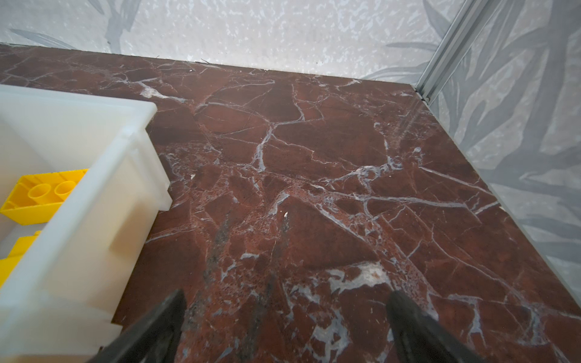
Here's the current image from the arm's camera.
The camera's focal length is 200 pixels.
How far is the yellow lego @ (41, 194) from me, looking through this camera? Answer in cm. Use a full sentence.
The yellow lego @ (41, 194) has a depth from the camera of 15.5 centimeters.

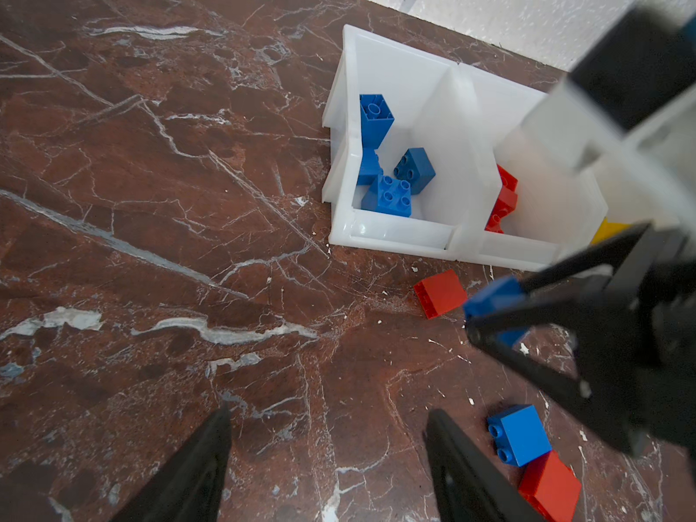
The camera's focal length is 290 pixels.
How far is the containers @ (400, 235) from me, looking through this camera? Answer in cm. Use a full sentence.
The containers @ (400, 235) has a depth from the camera of 24.7 centimeters.

